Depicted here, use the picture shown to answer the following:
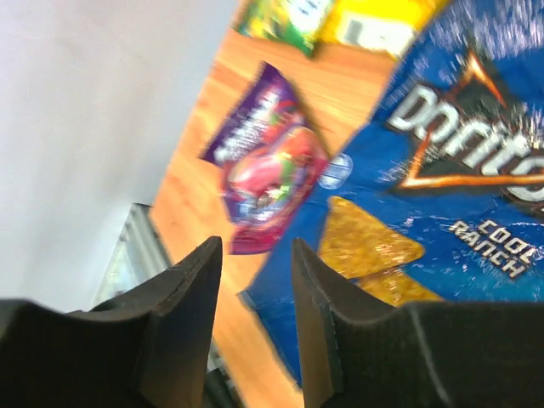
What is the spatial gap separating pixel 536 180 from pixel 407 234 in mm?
66

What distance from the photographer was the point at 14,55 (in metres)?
0.416

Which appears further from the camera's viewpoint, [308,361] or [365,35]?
[365,35]

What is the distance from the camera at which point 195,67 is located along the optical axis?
20.85 inches

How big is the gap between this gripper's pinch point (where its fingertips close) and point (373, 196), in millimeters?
100

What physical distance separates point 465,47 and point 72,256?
646 millimetres

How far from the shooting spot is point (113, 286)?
1.949 feet

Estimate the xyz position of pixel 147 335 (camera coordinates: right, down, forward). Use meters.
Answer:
(-0.022, 0.024, 0.058)

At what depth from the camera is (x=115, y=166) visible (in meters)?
0.550

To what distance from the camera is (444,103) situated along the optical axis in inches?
7.91

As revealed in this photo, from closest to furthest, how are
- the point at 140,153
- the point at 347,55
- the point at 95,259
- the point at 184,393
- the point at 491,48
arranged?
the point at 184,393, the point at 491,48, the point at 347,55, the point at 140,153, the point at 95,259

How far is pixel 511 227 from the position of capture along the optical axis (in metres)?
0.156

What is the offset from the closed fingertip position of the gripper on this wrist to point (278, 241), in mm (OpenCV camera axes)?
(14, 14, 131)

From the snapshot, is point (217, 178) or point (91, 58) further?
point (91, 58)

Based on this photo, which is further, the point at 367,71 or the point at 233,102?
the point at 233,102

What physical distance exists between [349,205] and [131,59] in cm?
42.1

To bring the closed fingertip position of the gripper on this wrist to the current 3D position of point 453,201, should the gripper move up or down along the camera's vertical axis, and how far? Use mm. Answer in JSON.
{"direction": "up", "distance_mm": 20}

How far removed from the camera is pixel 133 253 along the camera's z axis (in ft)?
1.842

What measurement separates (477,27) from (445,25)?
0.019 metres

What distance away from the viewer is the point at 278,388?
27.9 centimetres

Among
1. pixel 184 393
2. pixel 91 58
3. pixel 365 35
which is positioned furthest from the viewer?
pixel 91 58

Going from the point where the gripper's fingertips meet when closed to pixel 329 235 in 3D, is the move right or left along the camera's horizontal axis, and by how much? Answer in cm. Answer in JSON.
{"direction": "right", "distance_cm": 4.8}

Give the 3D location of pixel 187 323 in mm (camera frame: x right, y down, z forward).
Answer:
(-21, 32, 85)

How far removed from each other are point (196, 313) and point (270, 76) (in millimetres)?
289

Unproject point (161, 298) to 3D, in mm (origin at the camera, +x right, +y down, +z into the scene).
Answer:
(-26, 23, 79)

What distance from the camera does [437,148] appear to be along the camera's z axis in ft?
0.643

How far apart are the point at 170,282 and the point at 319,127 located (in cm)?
24.1
